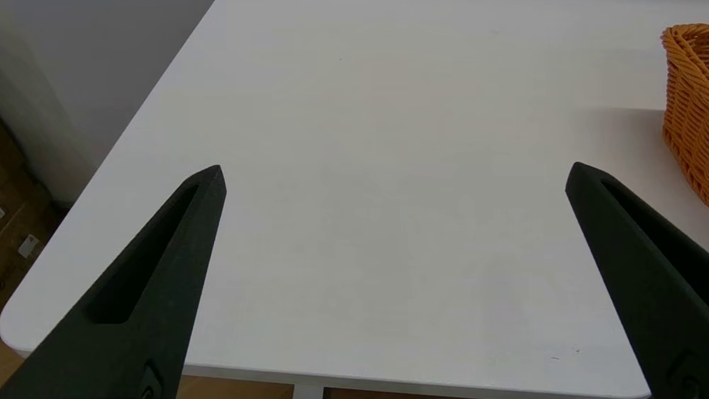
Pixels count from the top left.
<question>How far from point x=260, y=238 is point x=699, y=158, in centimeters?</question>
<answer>35.9 cm</answer>
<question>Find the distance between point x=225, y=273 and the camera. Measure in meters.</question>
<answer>0.316 m</answer>
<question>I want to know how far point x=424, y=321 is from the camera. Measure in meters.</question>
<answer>0.294 m</answer>
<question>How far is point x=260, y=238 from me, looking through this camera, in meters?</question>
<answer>0.337 m</answer>
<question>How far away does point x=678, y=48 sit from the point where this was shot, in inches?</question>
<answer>14.3 in</answer>
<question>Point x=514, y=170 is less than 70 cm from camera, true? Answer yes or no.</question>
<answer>yes</answer>
